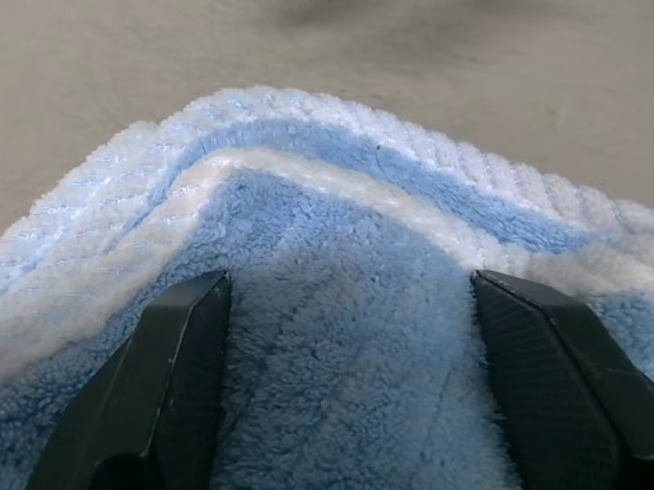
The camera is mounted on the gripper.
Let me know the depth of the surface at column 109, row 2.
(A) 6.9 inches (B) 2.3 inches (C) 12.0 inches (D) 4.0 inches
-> (A) 6.9 inches
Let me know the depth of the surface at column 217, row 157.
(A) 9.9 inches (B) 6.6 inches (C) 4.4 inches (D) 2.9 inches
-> (C) 4.4 inches
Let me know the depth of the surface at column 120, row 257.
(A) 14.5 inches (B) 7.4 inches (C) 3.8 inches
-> (C) 3.8 inches
